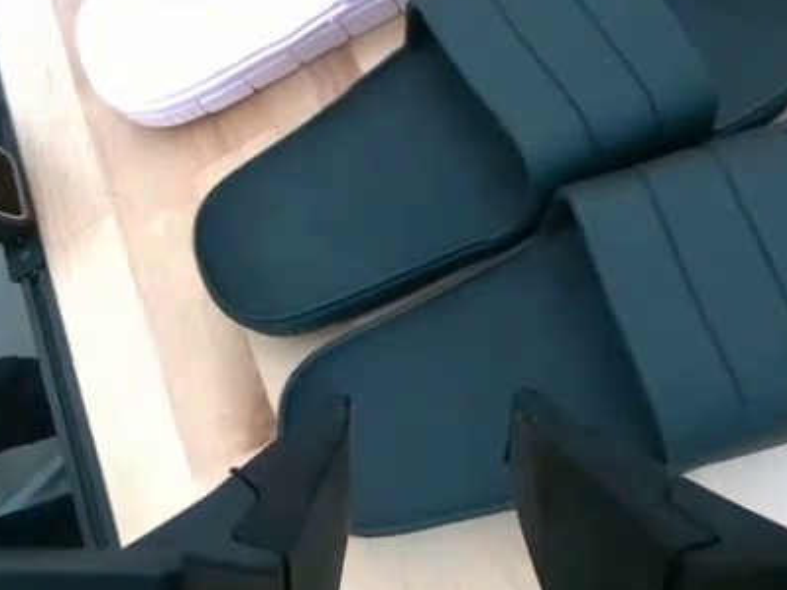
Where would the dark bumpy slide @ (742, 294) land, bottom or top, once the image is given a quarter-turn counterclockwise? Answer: top
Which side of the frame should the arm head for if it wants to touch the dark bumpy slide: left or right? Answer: right
